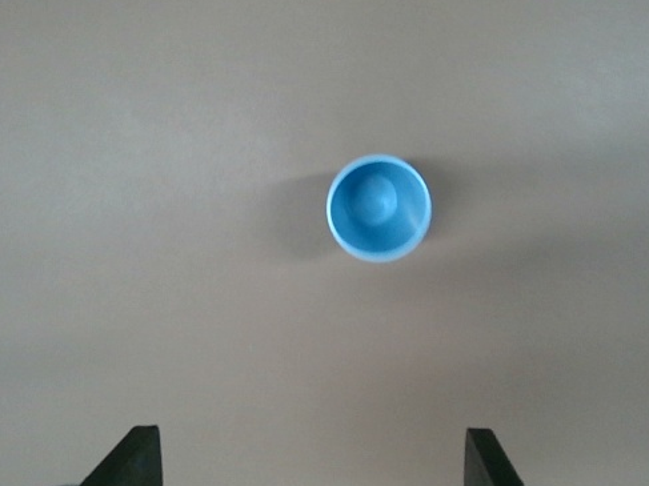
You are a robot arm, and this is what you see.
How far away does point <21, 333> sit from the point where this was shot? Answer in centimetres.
52.4 cm

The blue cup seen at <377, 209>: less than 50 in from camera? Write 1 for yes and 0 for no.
1

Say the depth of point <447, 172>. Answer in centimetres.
48.6 cm

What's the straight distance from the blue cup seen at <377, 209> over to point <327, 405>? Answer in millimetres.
209 mm

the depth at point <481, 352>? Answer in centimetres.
51.3 cm

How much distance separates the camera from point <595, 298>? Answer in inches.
19.7 in

